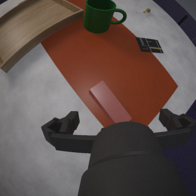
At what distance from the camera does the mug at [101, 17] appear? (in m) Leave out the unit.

0.204

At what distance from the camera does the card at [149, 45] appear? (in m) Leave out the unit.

0.271

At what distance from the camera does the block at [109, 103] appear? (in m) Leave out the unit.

0.192

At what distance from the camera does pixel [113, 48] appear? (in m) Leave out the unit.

0.251

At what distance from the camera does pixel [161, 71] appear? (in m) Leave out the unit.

0.257

